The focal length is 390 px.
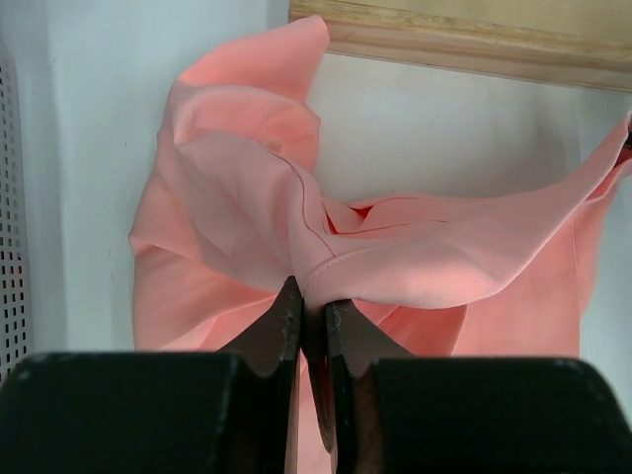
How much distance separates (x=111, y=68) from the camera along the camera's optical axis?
0.333 meters

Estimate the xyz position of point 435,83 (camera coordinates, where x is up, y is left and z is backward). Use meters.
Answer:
(0.138, -0.108, -0.348)

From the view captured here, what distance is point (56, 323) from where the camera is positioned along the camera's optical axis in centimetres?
31.0

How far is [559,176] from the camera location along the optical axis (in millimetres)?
346

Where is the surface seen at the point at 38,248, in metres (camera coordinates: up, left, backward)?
(-0.010, 0.228, -0.314)

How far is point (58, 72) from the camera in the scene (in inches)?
12.94

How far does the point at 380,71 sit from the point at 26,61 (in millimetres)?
305

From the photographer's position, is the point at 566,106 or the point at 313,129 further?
the point at 566,106

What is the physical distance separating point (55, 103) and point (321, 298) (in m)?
0.333

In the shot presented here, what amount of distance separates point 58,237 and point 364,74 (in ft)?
0.972

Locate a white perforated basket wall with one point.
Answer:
[10,247]

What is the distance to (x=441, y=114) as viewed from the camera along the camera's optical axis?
0.346 metres

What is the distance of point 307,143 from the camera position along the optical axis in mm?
303

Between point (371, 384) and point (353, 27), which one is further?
point (353, 27)

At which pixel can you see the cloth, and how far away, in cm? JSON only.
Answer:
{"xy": [236, 189], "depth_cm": 19.9}

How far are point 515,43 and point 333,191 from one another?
0.612 ft

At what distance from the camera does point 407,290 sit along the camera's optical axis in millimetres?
135

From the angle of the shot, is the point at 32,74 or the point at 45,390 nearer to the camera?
the point at 45,390

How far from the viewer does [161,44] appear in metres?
0.338
